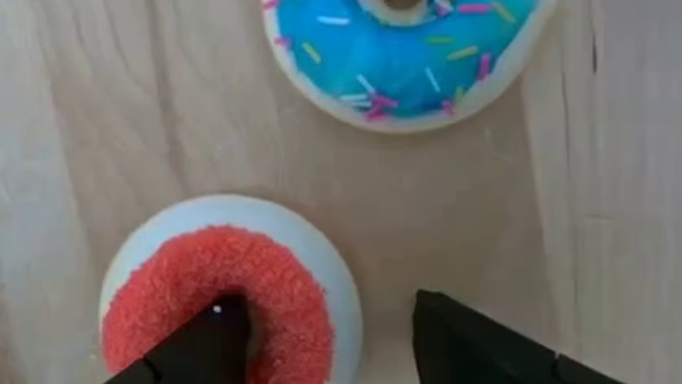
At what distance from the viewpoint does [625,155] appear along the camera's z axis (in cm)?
10.8

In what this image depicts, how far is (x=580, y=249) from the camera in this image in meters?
0.11

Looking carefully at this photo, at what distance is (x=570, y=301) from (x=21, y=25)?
125 mm

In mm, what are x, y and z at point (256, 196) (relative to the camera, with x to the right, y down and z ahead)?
(-18, 1, 107)

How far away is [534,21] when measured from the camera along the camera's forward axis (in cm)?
9.5

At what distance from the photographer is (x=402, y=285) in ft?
0.36

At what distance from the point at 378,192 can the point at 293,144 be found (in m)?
0.02

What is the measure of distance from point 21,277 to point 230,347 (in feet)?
0.20

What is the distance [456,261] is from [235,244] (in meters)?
0.04

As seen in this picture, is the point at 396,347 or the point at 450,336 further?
the point at 396,347

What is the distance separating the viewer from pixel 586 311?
4.37 inches

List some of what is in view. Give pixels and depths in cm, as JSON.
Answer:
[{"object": "tiny red donut", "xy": [282, 306], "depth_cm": 9.9}, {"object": "tiny blue donut", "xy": [404, 4], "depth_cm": 9.9}]

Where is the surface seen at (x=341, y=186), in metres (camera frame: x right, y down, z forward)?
(0.000, -0.001, 0.108)

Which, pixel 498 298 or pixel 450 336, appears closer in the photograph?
pixel 450 336

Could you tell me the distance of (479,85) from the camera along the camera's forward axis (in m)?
0.10

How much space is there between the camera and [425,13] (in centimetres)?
9.6

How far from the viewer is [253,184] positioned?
10.8 cm
